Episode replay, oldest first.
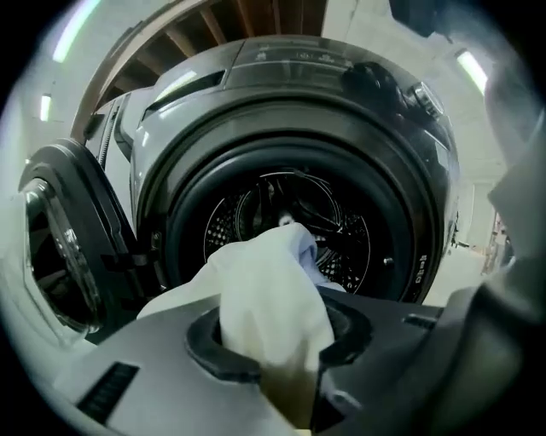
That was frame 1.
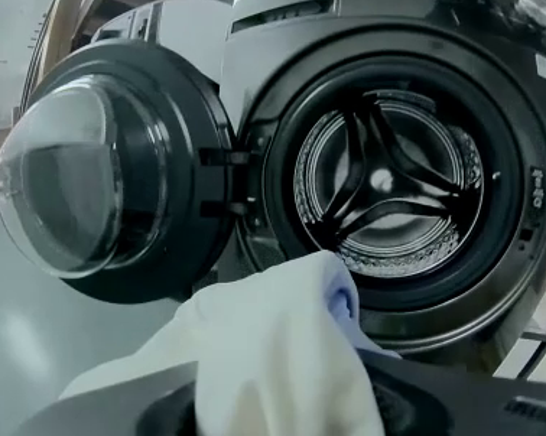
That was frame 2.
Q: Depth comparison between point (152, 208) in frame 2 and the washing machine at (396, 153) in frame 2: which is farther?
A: That would be the washing machine at (396, 153) in frame 2.
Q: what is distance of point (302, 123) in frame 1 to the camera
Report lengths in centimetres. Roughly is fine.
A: Point (302, 123) in frame 1 sits about 11 centimeters away.
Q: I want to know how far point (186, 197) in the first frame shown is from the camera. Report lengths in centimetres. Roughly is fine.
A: I'd estimate 14 centimeters.
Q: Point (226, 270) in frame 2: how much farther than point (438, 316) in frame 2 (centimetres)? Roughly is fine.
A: Around 17 centimeters, I think.
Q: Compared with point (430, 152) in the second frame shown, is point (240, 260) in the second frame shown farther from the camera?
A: No
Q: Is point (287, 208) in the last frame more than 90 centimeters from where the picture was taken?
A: No
